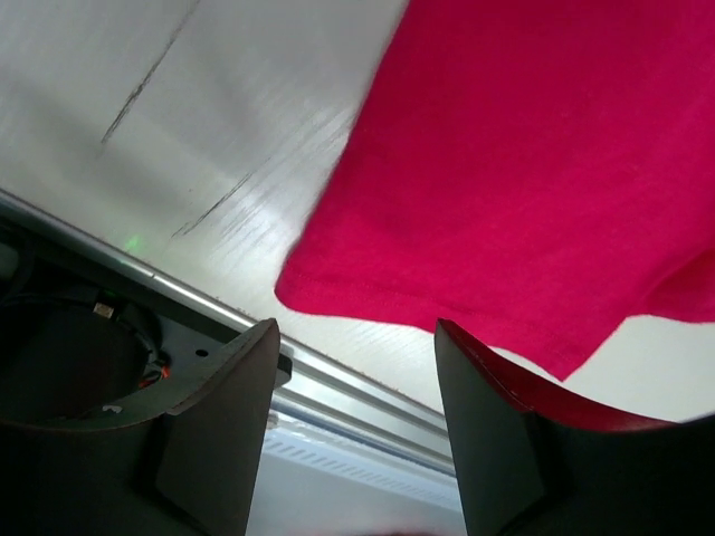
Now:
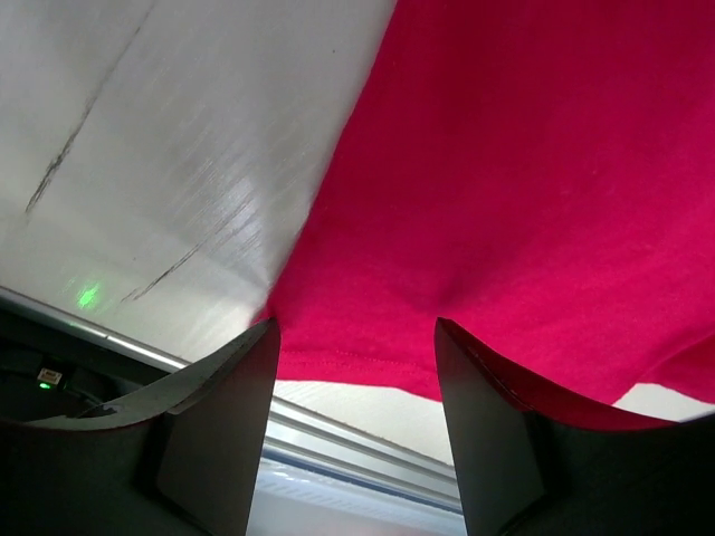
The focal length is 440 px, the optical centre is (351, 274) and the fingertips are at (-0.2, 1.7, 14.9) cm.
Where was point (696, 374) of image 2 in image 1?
[682, 298]
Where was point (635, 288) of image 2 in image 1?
[625, 212]
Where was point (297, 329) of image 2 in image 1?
[330, 260]
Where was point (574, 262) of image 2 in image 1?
[574, 186]
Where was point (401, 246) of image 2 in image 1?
[424, 174]
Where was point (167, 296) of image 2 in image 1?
[211, 232]
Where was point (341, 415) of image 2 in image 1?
[360, 363]
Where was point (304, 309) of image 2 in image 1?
[336, 240]
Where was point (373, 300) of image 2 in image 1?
[398, 231]
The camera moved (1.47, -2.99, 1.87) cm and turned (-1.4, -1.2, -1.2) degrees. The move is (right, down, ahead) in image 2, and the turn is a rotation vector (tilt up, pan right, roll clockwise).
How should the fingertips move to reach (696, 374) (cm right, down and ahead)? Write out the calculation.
In image 1: (682, 298)
Lens distortion: small
Corrected for the turn = (682, 298) rotated by (1.4, 1.2, 1.2) degrees = (696, 295)
Disparity in y = 295 - 374 = -79 px
Pixels from centre = 295 - 274 = 21 px
Depth = (focal length * move down - pixels from centre * move ahead) / disparity = (440 * (-2.99) - 21 * 1.87) / (-79) = (-1315.6 - 39.27) / (-79) = -1354.87 / (-79) = 17.2 cm
Right of the camera ~ 13.9 cm
Down from the camera ~ 4.0 cm
Offset = (right, down, depth) - fingertips = (13.9, 4.0, 17.2) - (-0.2, 1.7, 14.9) = (14.1, 2.3, 2.3) cm
Between the fingers? no
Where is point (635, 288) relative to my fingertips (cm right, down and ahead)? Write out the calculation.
In image 1: (625, 212)
Lens distortion: small
Corrected for the turn = (625, 212) rotated by (1.4, 1.2, 1.2) degrees = (640, 206)
Disparity in y = 206 - 288 = -82 px
Pixels from centre = 206 - 274 = -68 px
Depth = (focal length * move down - pixels from centre * move ahead) / disparity = (440 * (-2.99) - (-68) * 1.87) / (-82) = (-1315.6 - (-127.16)) / (-82) = -1188.44 / (-82) = 14.5 cm
Right of the camera ~ 9.6 cm
Down from the camera ~ 0.5 cm
Offset = (right, down, depth) - fingertips = (9.6, 0.5, 14.5) - (-0.2, 1.7, 14.9) = (9.8, -1.2, -0.4) cm
Between the fingers? no
